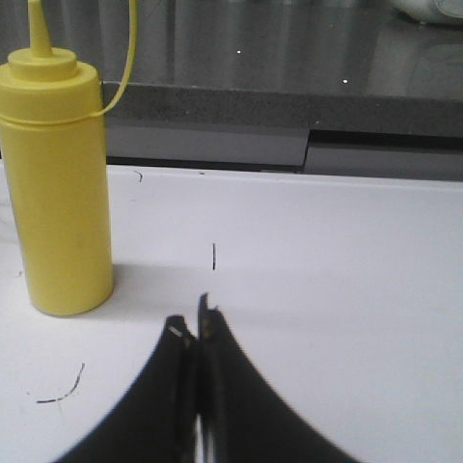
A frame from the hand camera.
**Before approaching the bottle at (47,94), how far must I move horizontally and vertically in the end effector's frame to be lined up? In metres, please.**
You'd move 0.079 metres to the left and 0.045 metres up.

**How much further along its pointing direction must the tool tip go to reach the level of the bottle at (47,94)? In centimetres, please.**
About 16.5 centimetres along the axis.

